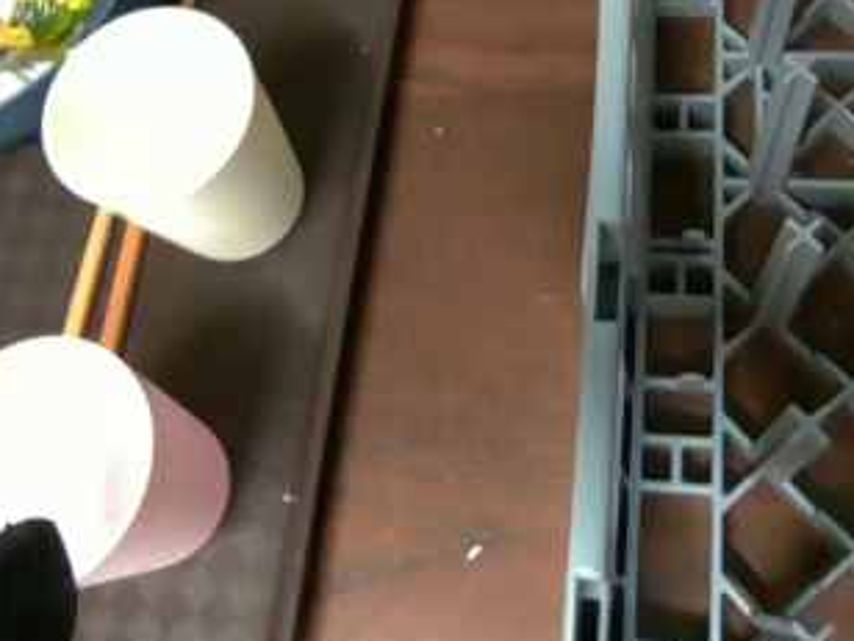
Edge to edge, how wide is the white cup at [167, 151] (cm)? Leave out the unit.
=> 7.1
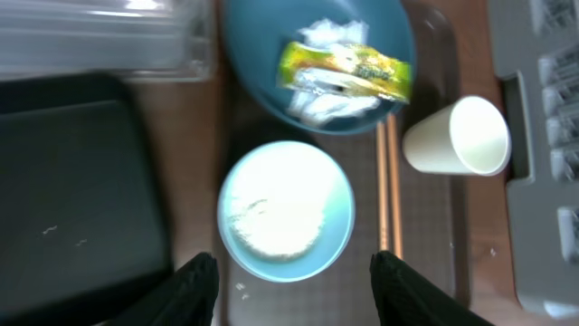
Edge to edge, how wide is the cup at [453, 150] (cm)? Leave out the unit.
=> 7.1
